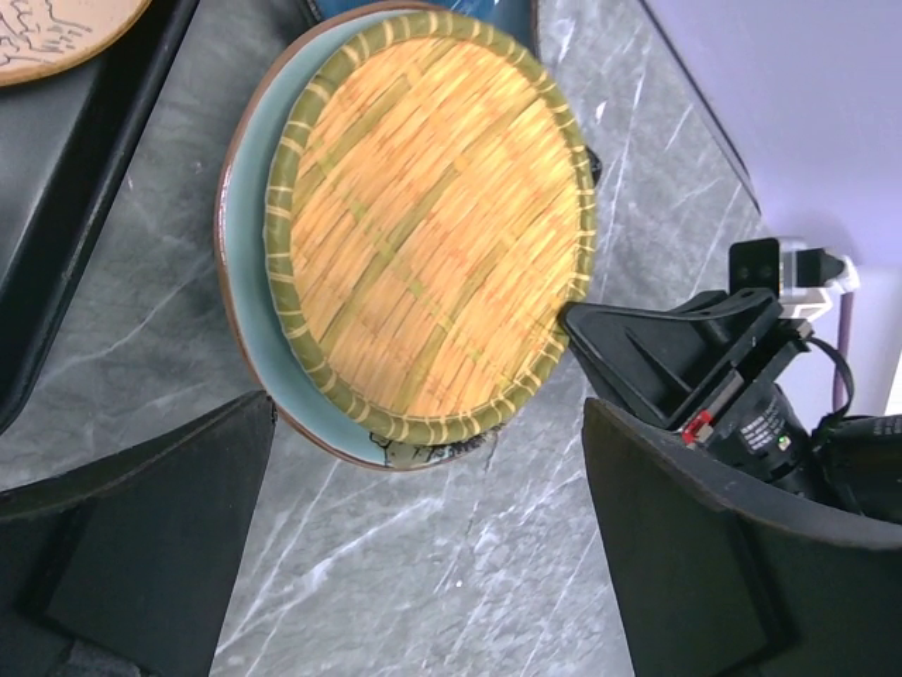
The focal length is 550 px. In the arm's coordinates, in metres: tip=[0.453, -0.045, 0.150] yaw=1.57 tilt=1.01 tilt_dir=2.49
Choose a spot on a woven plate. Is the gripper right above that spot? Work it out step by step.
Woven plate: pixel (430, 233)
Spot straight below the gripper: (303, 370)
Gap right in the picture ≈ 0.067 m
Gap up in the picture ≈ 0.051 m
Picture right, in the arm's axes = (cos(yaw), sin(yaw)) = (cos(1.57), sin(1.57)) = (0.001, 1.000)
Picture up, in the arm's axes = (-sin(yaw), cos(yaw)) = (-1.000, 0.001)
Move = gap right * picture right + gap up * picture up = 0.067 * (0.001, 1.000) + 0.051 * (-1.000, 0.001) = (-0.051, 0.067) m
New position = tip + move = (0.453, -0.045) + (-0.051, 0.067) = (0.402, 0.022) m
Distance to move = sqrt((-0.051)^2 + 0.067^2) = 0.084 m
Lined up (within 0.02 m)? 0.084 >= 0.02, so no
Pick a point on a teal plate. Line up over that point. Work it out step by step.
Teal plate: pixel (254, 310)
Spot straight below the gripper: (303, 370)
Gap right in the picture ≈ -0.014 m
Gap up in the picture ≈ 0.022 m
Picture right, in the arm's axes = (cos(yaw), sin(yaw)) = (cos(1.57), sin(1.57)) = (0.001, 1.000)
Picture up, in the arm's axes = (-sin(yaw), cos(yaw)) = (-1.000, 0.001)
Move = gap right * picture right + gap up * picture up = -0.014 * (0.001, 1.000) + 0.022 * (-1.000, 0.001) = (-0.022, -0.014) m
New position = tip + move = (0.453, -0.045) + (-0.022, -0.014) = (0.431, -0.059) m
Distance to move = sqrt((-0.022)^2 + (-0.014)^2) = 0.026 m
Lined up to begin with (within 0.02 m)? 0.026 >= 0.02, so no
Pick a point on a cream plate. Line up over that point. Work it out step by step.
Cream plate: pixel (57, 28)
Spot straight below the gripper: (303, 370)
Gap right in the picture ≈ -0.059 m
Gap up in the picture ≈ 0.110 m
Picture right, in the arm's axes = (cos(yaw), sin(yaw)) = (cos(1.57), sin(1.57)) = (0.001, 1.000)
Picture up, in the arm's axes = (-sin(yaw), cos(yaw)) = (-1.000, 0.001)
Move = gap right * picture right + gap up * picture up = -0.059 * (0.001, 1.000) + 0.110 * (-1.000, 0.001) = (-0.110, -0.059) m
New position = tip + move = (0.453, -0.045) + (-0.110, -0.059) = (0.343, -0.104) m
Distance to move = sqrt((-0.110)^2 + (-0.059)^2) = 0.125 m
Lined up to begin with (within 0.02 m)? 0.125 >= 0.02, so no
